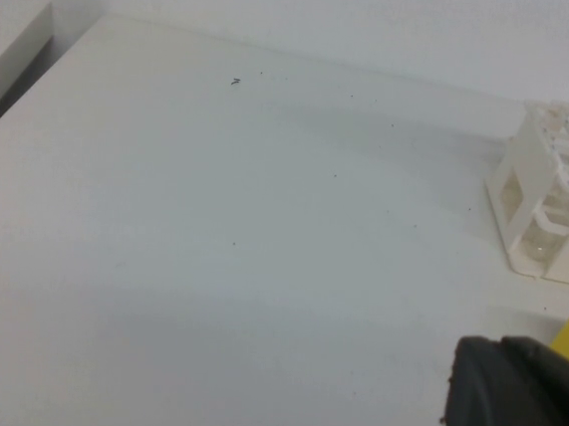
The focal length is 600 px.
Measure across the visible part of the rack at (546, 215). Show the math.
True size ≈ 12.9 cm
Opposite edges: (538, 103), (538, 277)
Size in pixels = 277 - 103 = 174 px
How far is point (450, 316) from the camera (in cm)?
36.1
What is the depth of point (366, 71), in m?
0.640
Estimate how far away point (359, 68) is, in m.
0.645
